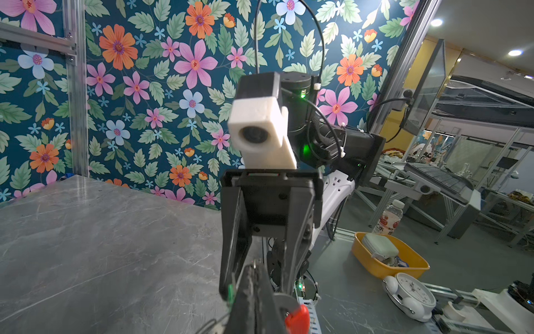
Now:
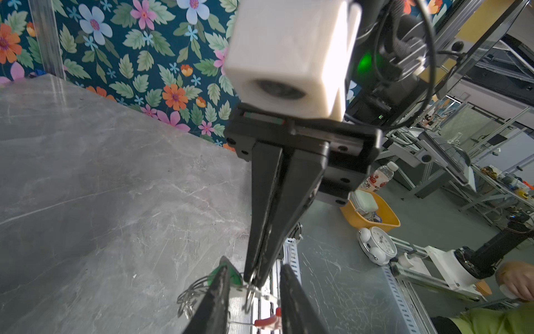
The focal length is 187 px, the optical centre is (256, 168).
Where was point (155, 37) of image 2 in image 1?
[163, 132]
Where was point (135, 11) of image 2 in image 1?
[148, 117]
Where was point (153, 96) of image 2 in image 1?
[162, 178]
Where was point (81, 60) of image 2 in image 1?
[104, 159]
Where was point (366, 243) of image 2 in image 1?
[396, 294]
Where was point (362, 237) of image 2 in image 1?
[389, 288]
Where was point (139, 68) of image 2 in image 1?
[150, 157]
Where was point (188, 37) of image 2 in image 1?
[189, 127]
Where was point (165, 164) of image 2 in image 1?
[170, 237]
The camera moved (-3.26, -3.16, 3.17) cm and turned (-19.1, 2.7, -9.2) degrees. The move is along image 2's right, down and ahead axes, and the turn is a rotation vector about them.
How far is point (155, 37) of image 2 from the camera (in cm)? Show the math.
In image 1: (163, 132)
Lens distortion: small, but non-square pixels can throw off triangulation
Estimated depth ≈ 55.6 cm
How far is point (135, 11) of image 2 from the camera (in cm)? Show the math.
In image 1: (148, 117)
Lens distortion: small, but non-square pixels can throw off triangulation
Estimated depth ≈ 52.2 cm
